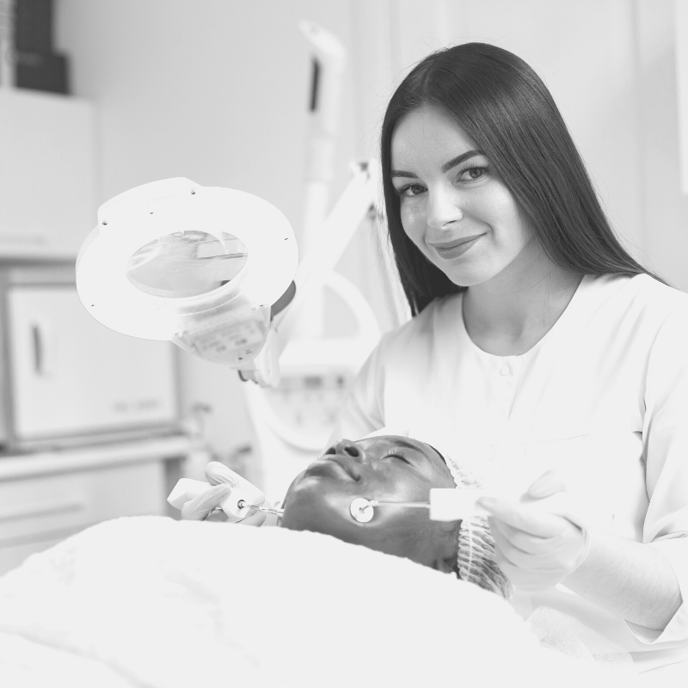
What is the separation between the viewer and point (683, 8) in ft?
4.86

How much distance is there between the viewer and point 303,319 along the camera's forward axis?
1.80m

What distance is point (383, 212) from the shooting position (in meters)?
1.57

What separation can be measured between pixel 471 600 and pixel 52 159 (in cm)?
272

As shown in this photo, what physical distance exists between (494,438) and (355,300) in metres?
0.64

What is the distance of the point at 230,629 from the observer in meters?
0.74

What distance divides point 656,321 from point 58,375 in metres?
2.12

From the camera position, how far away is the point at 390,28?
2.26m

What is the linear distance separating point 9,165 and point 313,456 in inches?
69.4

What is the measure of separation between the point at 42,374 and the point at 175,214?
194 cm

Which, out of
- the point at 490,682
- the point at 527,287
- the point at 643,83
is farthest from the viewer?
the point at 643,83

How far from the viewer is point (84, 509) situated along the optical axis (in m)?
2.71

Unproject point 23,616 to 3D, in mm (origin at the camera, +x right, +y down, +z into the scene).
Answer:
(-296, 252, 798)

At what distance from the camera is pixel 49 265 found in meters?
3.31

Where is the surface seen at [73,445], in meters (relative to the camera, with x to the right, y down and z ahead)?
(-0.89, 0.33, 2.83)

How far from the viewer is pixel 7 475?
2.53 m

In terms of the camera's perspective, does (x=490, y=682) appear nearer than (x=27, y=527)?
Yes

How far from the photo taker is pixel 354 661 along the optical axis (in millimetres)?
737

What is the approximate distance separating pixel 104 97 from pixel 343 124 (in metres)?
1.33

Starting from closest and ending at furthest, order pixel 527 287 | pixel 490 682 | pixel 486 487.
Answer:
pixel 490 682
pixel 486 487
pixel 527 287

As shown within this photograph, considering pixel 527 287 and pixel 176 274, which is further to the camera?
pixel 527 287

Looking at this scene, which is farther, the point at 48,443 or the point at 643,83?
the point at 48,443

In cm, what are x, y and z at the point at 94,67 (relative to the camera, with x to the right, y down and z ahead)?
(-98, -108, 338)
